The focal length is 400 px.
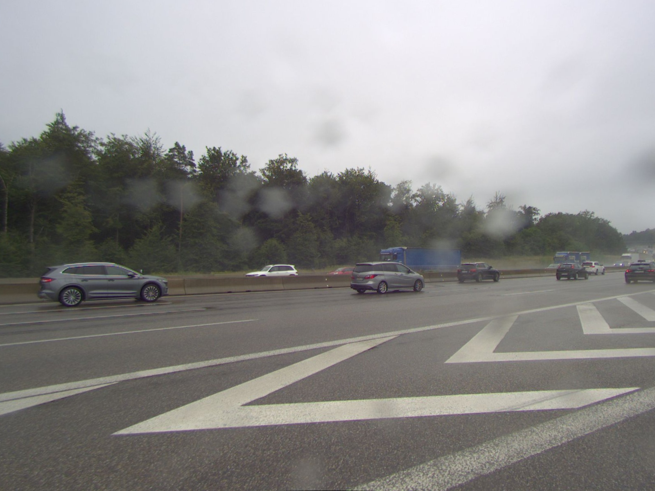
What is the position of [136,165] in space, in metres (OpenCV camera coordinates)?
(-37.64, -15.16, 80.03)

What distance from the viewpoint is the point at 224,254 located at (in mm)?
75769

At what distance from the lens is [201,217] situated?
6754 cm

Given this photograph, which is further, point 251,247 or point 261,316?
point 251,247

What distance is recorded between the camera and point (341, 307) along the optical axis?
12.3 meters

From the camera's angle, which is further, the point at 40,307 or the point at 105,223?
the point at 105,223

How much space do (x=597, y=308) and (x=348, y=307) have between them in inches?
281

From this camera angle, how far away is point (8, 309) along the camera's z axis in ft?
43.3

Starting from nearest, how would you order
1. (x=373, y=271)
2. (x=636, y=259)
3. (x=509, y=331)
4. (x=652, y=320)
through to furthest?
(x=509, y=331)
(x=652, y=320)
(x=373, y=271)
(x=636, y=259)

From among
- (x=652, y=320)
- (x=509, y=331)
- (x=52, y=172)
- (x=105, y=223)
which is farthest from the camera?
(x=105, y=223)

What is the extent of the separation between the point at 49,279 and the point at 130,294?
2767 mm

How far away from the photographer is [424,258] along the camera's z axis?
58.1 metres

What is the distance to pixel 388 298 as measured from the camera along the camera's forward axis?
612 inches

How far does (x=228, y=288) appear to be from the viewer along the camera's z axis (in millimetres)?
22543

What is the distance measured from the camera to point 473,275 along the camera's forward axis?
3312 cm

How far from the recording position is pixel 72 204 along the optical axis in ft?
198

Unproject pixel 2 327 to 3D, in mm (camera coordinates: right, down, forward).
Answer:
(-7274, 1770, 9078)

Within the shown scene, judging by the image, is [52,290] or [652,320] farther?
[52,290]

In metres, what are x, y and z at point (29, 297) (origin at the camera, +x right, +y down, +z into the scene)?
(-10.58, 1.77, 14.42)

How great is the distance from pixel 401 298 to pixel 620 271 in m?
21.0

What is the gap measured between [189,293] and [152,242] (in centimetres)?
4937

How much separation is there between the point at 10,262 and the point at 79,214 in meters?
10.6

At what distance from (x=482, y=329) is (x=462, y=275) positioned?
2632 cm
